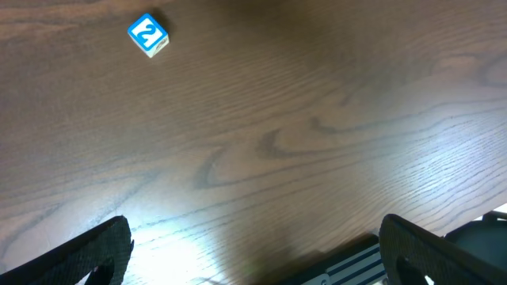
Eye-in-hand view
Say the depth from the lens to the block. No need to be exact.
27 centimetres

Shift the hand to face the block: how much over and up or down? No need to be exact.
Left by 11 centimetres, up by 6 centimetres

